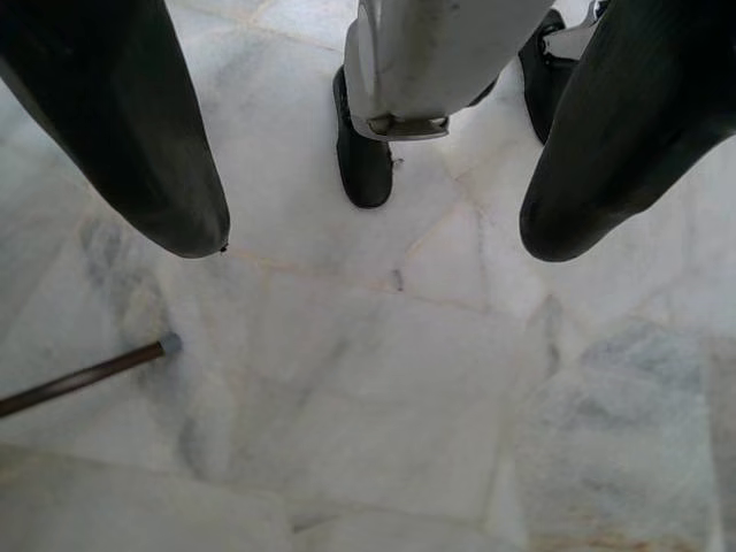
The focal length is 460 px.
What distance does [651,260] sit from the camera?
66.3cm

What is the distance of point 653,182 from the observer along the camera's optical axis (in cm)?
7.1

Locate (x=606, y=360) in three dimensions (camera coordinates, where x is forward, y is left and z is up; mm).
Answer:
(674, -353, -116)

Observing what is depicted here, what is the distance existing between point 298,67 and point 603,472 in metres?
0.73

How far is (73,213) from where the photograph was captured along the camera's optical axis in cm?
62.3

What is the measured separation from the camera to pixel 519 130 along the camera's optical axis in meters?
0.62

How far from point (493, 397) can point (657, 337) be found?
0.27m

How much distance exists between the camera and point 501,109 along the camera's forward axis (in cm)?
62.0

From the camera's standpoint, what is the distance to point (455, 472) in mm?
660

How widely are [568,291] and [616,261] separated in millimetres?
84

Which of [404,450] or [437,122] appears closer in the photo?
[437,122]

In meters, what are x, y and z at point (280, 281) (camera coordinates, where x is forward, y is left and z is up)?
(0.632, 0.123, 0.002)

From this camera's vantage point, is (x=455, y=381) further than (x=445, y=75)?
Yes

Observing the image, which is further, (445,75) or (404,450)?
(404,450)

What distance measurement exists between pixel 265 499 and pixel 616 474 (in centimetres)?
52.6

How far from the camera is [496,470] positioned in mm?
664

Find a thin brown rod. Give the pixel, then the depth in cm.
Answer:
(79, 381), 58.1 cm

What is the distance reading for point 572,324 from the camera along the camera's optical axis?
663 millimetres
